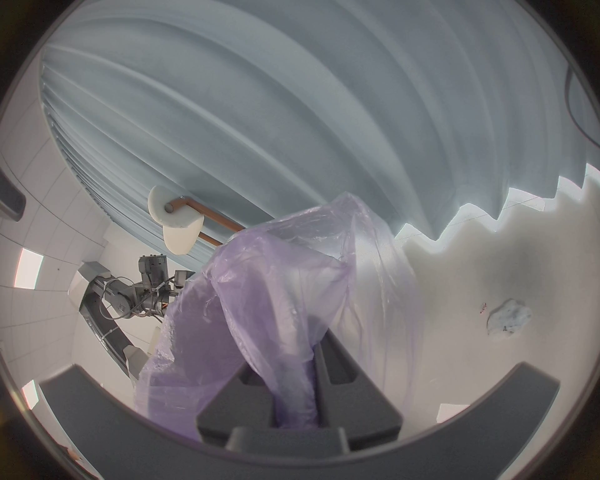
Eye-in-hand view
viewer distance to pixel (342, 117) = 10.7 inches.
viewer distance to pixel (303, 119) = 12.6 inches.
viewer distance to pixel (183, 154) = 15.6 inches.
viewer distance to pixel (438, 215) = 15.5 inches.
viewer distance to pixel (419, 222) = 16.7 inches.
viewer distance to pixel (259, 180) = 18.5 inches.
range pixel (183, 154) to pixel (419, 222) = 29.7 inches.
